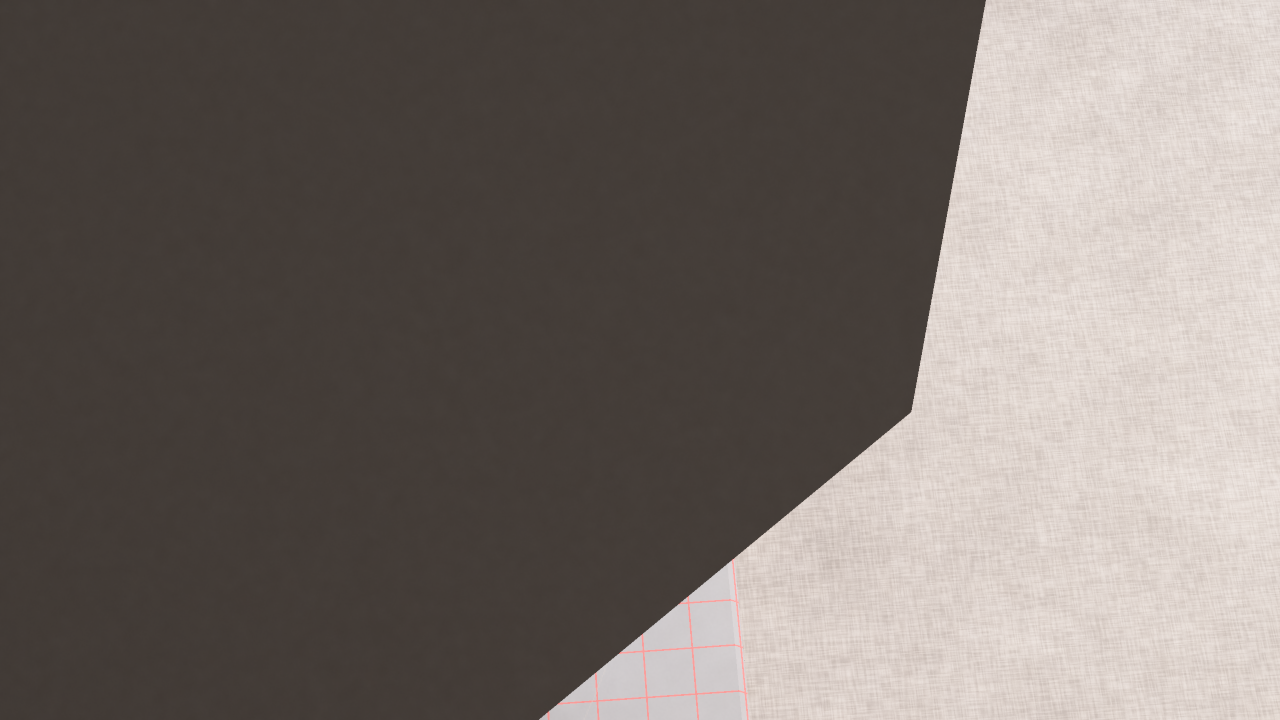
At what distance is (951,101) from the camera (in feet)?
1.10

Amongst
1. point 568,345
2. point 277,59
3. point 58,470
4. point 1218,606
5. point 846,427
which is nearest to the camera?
point 277,59

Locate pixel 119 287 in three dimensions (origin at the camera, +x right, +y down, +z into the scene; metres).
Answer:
(-0.052, -0.007, 0.220)

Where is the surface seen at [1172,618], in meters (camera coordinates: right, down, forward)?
(0.315, 0.153, 1.295)

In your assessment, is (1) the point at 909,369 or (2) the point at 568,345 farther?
(1) the point at 909,369

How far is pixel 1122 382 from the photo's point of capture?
1375 millimetres

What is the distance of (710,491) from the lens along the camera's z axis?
1.250 feet

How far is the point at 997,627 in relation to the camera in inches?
50.98

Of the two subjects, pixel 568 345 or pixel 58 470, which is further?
pixel 568 345

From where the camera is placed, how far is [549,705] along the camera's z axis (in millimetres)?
399

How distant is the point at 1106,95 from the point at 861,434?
111.8 centimetres

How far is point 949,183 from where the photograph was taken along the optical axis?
1.181 feet

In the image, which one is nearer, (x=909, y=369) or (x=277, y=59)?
(x=277, y=59)

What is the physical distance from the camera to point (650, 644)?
52.7 cm

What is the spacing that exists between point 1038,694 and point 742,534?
2.969 ft

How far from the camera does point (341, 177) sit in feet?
0.77

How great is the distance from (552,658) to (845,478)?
0.97m

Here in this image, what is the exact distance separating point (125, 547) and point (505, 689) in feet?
0.43

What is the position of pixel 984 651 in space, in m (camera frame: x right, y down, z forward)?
(0.202, 0.171, 1.288)

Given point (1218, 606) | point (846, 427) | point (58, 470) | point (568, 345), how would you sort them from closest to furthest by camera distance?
point (58, 470), point (568, 345), point (846, 427), point (1218, 606)

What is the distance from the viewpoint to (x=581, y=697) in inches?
20.49

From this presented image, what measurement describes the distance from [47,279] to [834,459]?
0.748ft

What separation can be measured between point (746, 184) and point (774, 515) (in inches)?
4.80
